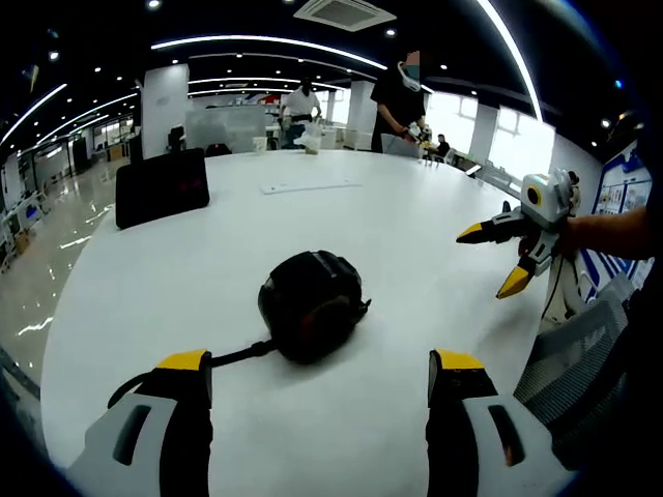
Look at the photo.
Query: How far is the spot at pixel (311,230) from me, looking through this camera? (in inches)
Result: The camera is 15.2 inches from the spot at pixel (311,230).
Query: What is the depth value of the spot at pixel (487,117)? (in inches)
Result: Roughly 125.9 inches from the viewpoint.
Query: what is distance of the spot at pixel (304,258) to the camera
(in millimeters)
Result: It's 170 millimeters away.
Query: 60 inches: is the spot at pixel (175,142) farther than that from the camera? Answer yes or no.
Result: Yes
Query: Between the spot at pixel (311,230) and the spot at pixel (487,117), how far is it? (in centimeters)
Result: About 550.8 centimeters.
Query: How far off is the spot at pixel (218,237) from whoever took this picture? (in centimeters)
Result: Close to 33.9 centimeters.
